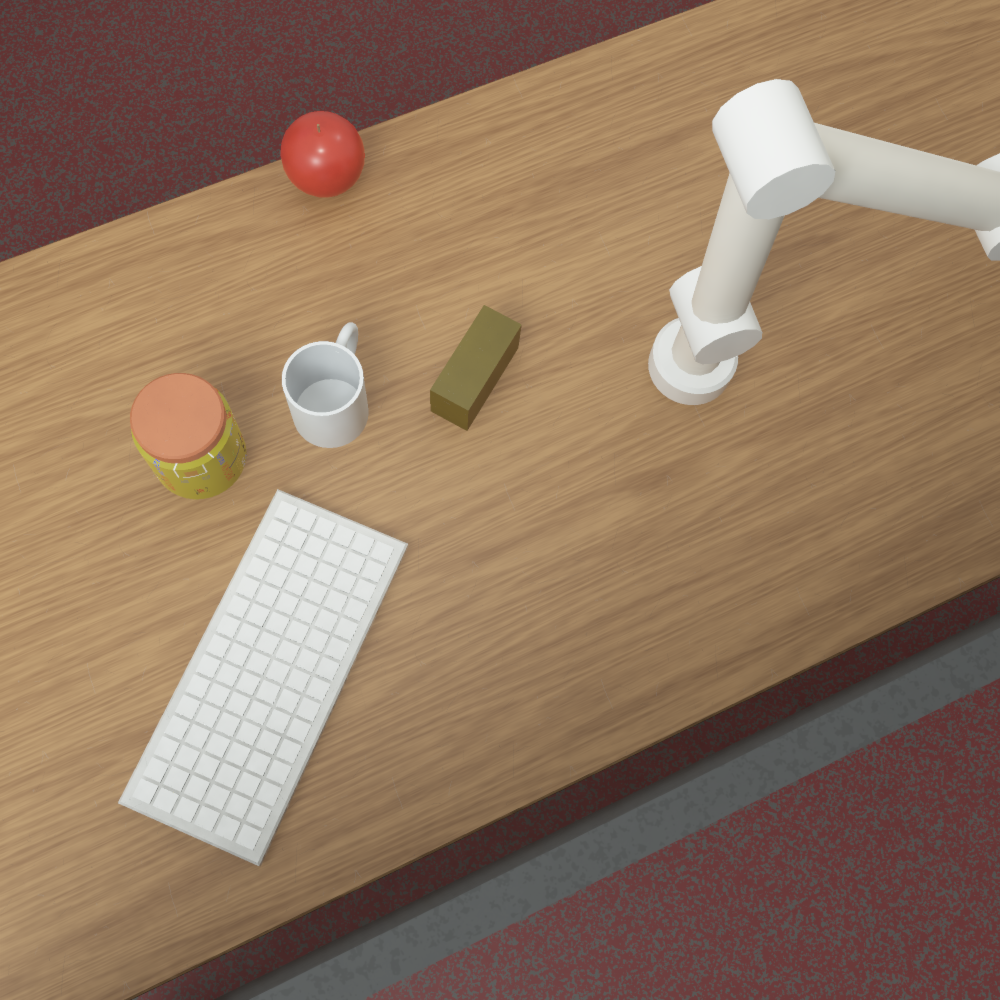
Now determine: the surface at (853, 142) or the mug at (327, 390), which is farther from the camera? The mug at (327, 390) sits farther back.
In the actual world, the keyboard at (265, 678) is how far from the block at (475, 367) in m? My estimate is 0.334 m.
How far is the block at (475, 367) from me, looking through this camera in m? Approximately 1.072 m.
